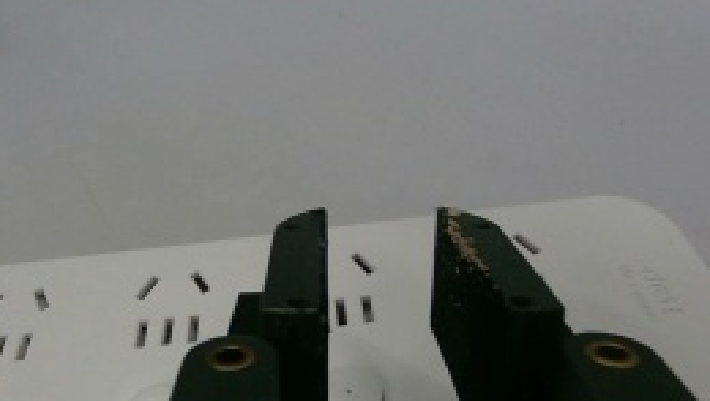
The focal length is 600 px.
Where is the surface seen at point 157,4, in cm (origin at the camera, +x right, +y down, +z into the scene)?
(-11.5, -11.4, 34.0)

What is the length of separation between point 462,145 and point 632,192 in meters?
0.06

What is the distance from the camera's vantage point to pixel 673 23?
0.28 m

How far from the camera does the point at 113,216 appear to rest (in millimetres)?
213

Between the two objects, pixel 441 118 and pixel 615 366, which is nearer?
pixel 615 366

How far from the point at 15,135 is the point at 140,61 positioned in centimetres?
7.1

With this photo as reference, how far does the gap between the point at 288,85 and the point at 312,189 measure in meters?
0.07

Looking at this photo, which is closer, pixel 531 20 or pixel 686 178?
pixel 686 178

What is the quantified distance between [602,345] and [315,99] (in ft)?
0.67

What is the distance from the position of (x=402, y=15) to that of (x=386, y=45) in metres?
0.03

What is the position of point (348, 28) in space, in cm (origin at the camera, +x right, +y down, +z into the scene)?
(-0.4, -8.7, 30.1)

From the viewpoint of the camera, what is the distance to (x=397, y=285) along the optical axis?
5.67 inches

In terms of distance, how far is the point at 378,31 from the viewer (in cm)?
29.8

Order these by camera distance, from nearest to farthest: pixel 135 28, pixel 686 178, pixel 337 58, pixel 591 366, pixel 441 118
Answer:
1. pixel 591 366
2. pixel 686 178
3. pixel 441 118
4. pixel 337 58
5. pixel 135 28

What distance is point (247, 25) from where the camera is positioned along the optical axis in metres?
0.31

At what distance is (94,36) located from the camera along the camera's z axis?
1.042 ft

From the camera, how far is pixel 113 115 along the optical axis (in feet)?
0.85

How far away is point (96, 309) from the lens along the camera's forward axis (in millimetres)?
142

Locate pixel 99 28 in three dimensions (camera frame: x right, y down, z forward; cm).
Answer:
(-14.2, -9.6, 32.4)

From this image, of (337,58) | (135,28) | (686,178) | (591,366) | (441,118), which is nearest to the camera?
(591,366)

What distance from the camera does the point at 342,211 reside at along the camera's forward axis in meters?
0.21

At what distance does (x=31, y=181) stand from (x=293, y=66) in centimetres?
12.4

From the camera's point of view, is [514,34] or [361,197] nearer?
[361,197]
